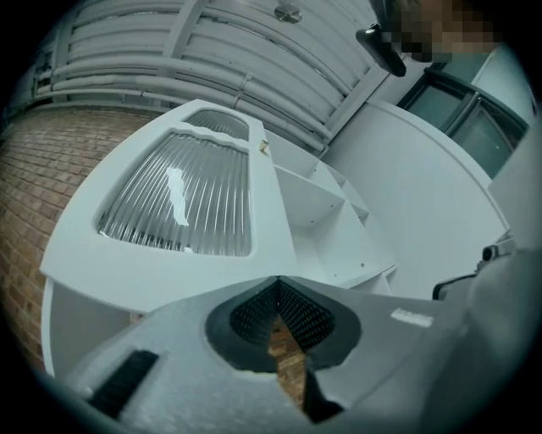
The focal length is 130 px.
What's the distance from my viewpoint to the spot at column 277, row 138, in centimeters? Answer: approximately 56.5 centimeters
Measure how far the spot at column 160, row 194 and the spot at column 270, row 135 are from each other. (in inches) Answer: approximately 22.2 inches
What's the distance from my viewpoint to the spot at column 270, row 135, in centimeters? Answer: approximately 54.6 centimeters
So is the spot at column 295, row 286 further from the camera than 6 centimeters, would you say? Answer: yes
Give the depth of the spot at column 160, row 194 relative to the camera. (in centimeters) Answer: approximately 12.8 centimeters
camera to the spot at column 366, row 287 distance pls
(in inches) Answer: approximately 14.7 inches
